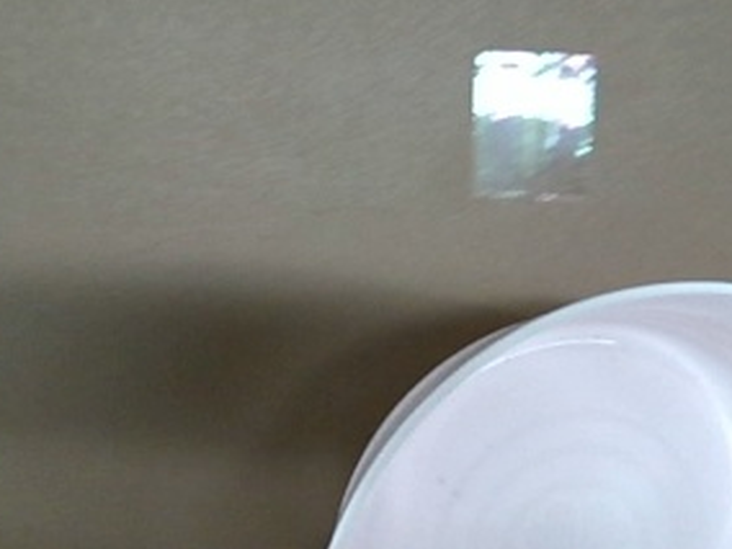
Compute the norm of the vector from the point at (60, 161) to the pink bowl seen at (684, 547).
5.8 in
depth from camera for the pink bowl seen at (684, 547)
7.8 in
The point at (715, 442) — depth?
7.6 in
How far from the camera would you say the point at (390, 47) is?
8.1 in
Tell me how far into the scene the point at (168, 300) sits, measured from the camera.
8.2 in
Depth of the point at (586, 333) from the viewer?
7.4 in
